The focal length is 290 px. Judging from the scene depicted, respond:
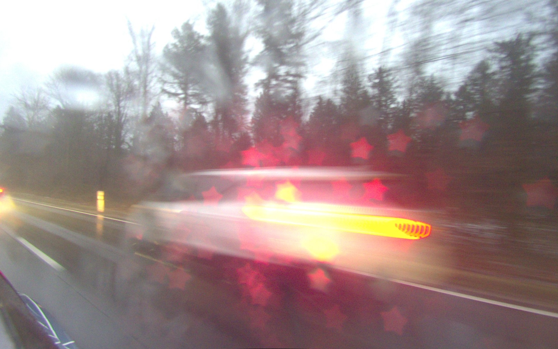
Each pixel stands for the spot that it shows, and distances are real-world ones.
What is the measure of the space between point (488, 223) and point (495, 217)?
0.50 ft

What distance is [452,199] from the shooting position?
232 centimetres

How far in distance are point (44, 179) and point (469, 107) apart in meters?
52.3

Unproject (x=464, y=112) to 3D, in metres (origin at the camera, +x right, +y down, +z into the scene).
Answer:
(6.26, -1.96, 9.54)

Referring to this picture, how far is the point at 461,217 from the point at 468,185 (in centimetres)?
25

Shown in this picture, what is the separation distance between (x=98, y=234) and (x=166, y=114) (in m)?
21.6

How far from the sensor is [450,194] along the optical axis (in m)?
2.35

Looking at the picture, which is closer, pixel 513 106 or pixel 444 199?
pixel 444 199

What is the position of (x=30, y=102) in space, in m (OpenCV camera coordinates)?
(-50.89, -14.45, 60.40)

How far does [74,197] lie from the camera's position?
32697 mm

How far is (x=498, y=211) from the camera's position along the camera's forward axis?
2093 millimetres

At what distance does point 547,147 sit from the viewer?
981 centimetres

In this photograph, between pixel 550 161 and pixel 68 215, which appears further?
pixel 68 215

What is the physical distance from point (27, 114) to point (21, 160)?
32.5 ft

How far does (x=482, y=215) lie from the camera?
217cm

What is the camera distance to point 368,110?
1389cm

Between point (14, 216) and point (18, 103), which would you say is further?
point (18, 103)

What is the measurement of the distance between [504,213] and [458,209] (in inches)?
11.6

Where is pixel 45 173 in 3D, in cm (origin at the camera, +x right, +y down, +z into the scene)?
(-3375, -4, 4263)

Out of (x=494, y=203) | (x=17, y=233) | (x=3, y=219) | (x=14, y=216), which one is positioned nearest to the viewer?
(x=494, y=203)

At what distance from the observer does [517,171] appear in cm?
946

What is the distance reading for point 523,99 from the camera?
30.7ft

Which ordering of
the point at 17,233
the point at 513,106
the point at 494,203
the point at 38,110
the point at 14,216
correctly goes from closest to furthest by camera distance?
1. the point at 494,203
2. the point at 17,233
3. the point at 513,106
4. the point at 14,216
5. the point at 38,110
